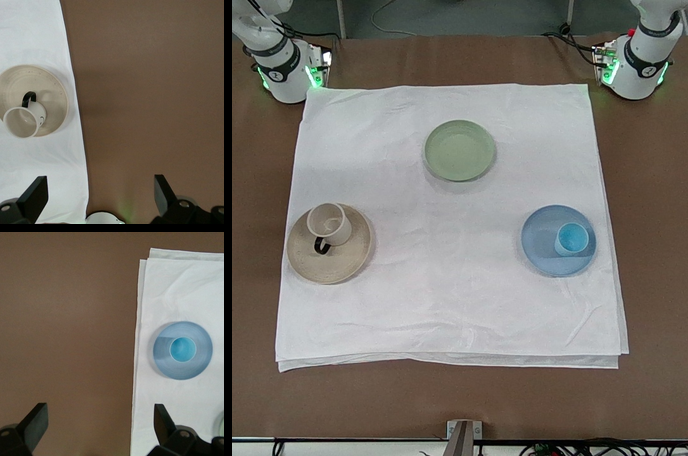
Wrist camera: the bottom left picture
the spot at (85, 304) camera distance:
60.7 cm
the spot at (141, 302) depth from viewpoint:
60.2 cm
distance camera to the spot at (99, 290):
60.0 cm
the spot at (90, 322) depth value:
61.5 cm
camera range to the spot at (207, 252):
57.6 cm
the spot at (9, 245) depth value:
59.0 cm
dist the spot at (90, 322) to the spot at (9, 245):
36.3 cm
